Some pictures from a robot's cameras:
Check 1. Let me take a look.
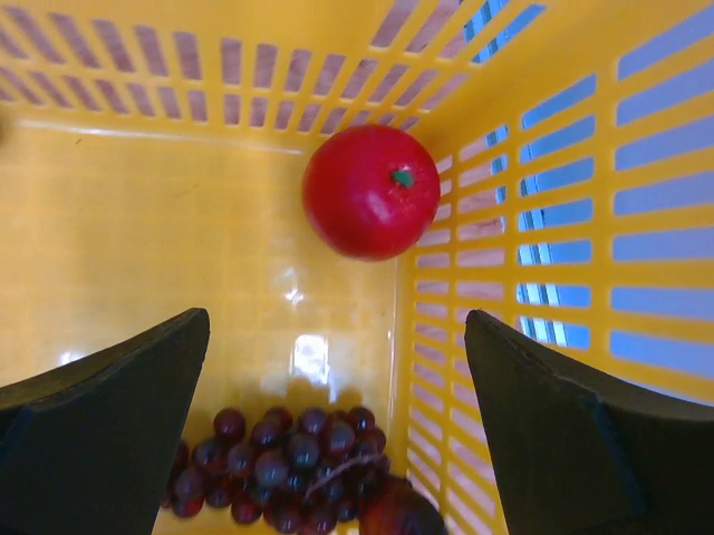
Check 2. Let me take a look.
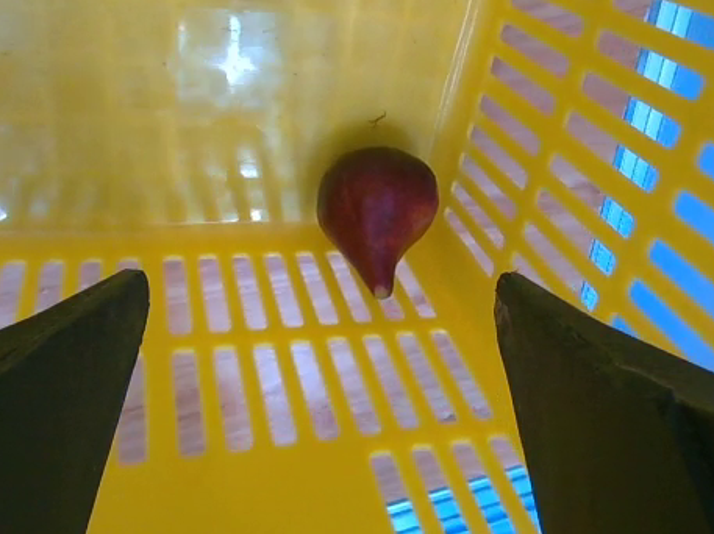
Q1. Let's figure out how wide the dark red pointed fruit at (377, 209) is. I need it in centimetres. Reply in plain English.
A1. It's about 4.8 cm across.

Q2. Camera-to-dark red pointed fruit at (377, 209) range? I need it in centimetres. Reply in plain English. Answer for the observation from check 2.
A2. Looks like 23.9 cm.

